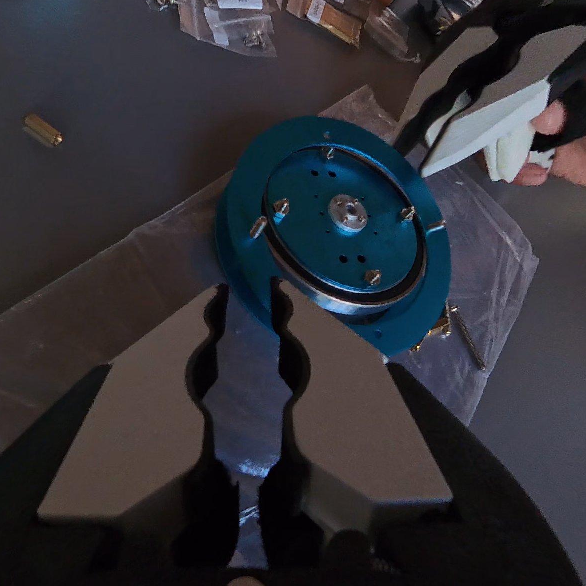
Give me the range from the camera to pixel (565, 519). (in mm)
202
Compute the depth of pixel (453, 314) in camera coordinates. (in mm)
236
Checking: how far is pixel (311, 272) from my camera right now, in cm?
17.1
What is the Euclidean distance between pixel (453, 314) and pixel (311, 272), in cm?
10.7
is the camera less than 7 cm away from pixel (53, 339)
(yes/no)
No.
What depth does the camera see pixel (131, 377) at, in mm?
86
